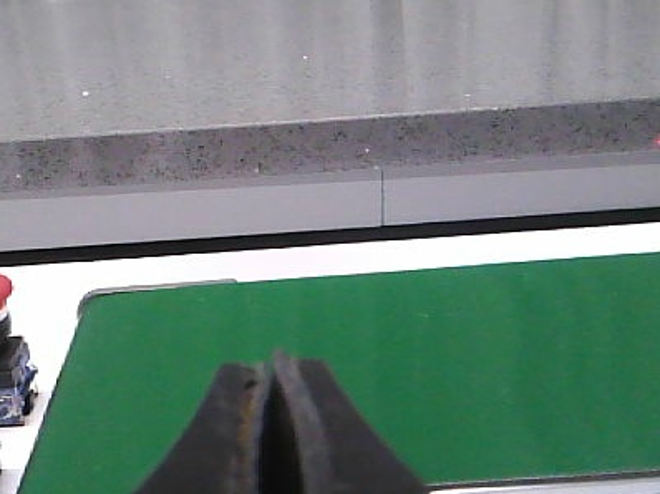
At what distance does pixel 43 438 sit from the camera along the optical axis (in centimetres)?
30.4

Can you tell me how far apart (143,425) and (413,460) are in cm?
10.3

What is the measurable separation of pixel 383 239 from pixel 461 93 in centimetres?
12.0

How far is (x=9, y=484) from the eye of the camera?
38.0cm

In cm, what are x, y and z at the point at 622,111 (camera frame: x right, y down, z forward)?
(19.8, -9.2, 57.3)

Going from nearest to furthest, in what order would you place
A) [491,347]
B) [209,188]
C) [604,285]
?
[491,347] → [604,285] → [209,188]

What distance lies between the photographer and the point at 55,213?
581 mm

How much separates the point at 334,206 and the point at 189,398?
0.30m

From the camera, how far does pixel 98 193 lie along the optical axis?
57.6cm

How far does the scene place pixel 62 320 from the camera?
512 mm

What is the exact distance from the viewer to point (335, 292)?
39.5cm

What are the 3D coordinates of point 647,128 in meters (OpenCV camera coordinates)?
(0.217, -0.082, 0.581)

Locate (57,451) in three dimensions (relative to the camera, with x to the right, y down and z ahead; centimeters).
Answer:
(-10.1, 7.6, 29.6)

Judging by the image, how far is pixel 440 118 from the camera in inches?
22.22

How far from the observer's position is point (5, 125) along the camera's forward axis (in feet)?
1.89

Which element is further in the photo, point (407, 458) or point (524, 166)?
point (524, 166)

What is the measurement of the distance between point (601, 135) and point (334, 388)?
0.52 m

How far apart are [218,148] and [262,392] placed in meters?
0.47

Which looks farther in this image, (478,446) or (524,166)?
(524,166)

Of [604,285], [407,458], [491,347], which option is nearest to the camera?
[407,458]

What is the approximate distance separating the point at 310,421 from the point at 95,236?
1.725ft

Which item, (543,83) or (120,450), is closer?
(120,450)

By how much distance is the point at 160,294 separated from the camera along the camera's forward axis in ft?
1.30
